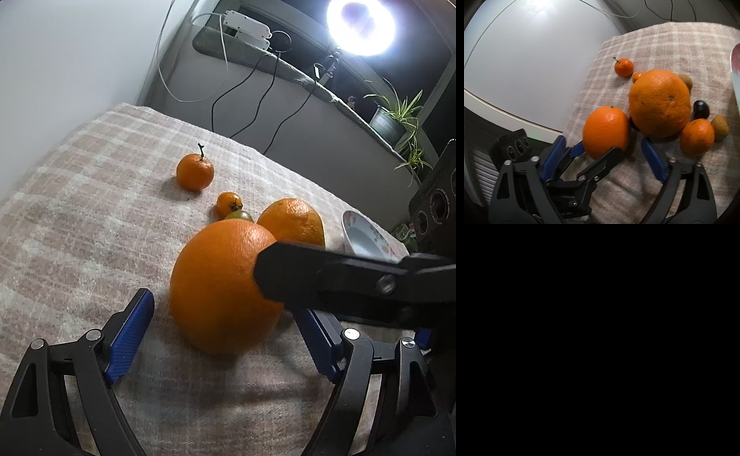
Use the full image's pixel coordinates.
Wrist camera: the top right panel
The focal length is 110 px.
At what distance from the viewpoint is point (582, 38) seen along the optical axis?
0.302m

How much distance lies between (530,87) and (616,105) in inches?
8.87

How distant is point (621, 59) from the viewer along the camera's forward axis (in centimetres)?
18.1

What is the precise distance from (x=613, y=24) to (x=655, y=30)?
11.65 inches

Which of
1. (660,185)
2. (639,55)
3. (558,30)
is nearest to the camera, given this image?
(660,185)

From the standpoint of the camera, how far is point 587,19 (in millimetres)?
292

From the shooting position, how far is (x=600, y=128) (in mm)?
114

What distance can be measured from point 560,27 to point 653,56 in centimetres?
28.8

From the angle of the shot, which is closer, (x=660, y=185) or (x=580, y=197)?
(x=580, y=197)

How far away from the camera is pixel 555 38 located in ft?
0.805

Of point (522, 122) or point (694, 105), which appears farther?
point (522, 122)

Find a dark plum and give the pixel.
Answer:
(701, 109)

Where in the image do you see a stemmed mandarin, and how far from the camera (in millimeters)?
[623, 67], 177 millimeters

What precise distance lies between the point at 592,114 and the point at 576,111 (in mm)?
150

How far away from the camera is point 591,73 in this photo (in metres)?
0.296

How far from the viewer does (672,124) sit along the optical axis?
0.081 m

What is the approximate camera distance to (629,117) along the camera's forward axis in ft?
0.522

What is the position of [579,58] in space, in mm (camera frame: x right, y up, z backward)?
(-74, 164, -310)

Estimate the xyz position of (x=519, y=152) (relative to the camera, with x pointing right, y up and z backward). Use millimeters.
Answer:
(-109, -57, -99)
